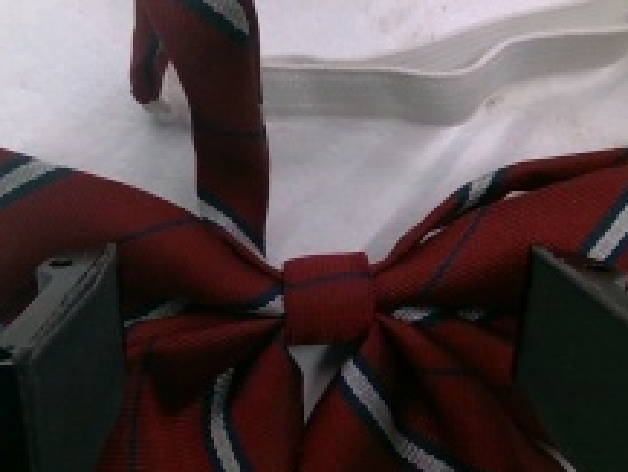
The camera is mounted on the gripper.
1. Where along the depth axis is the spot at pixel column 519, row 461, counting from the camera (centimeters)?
From the lens, the spot at pixel column 519, row 461 is about 9.8 cm away.
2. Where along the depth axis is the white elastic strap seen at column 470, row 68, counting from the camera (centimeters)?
Looking through the camera, the white elastic strap seen at column 470, row 68 is about 12.3 cm away.
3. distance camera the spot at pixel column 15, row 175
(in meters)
From where the picture was taken, the spot at pixel column 15, row 175 is about 0.105 m away.
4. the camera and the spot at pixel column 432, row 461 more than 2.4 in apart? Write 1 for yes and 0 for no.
1
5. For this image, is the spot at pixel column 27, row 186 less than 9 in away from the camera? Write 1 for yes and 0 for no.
1
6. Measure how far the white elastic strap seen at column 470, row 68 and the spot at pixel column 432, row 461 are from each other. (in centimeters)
The actual distance between the white elastic strap seen at column 470, row 68 and the spot at pixel column 432, row 461 is close to 7.2 cm.
